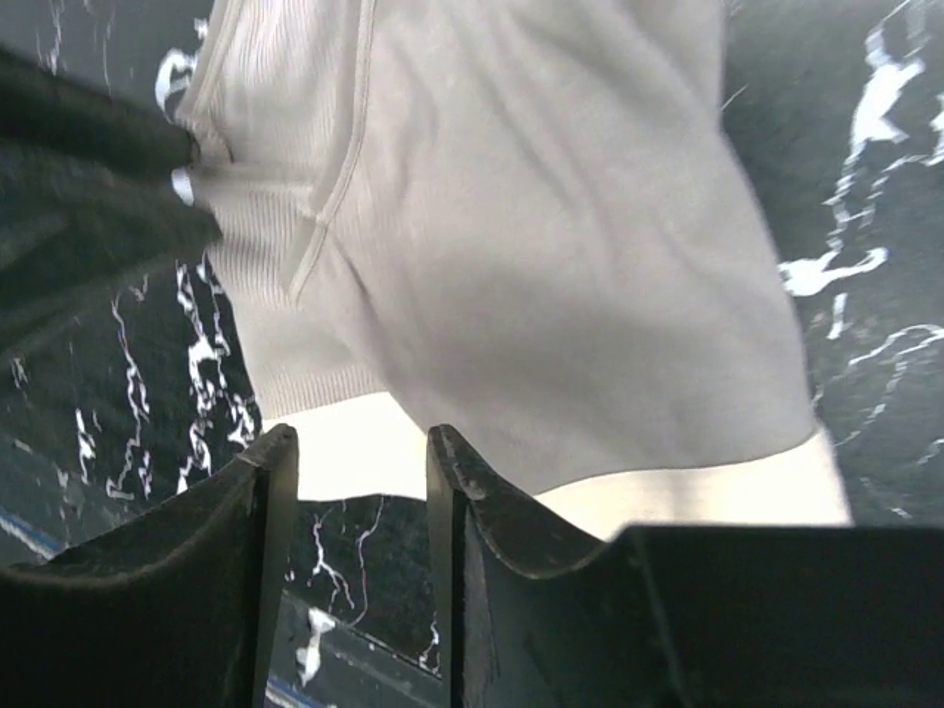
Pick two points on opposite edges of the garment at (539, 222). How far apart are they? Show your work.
Real size ≈ 15.8 cm
Opposite edges: (218, 271), (749, 191)
Size in pixels = √((749 − 218)² + (271 − 191)²) = 537 px
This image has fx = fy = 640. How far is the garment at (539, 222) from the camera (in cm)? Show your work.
Distance = focal length × real size / size in pixels = 640 × 15.8 / 537 = 18.8 cm
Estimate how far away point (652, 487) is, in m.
0.174
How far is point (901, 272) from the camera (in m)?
0.145
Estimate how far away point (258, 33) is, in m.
0.193
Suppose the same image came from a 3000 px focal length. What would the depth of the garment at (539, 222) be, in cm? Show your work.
Distance = focal length × real size / size in pixels = 3000 × 15.8 / 537 = 88.3 cm
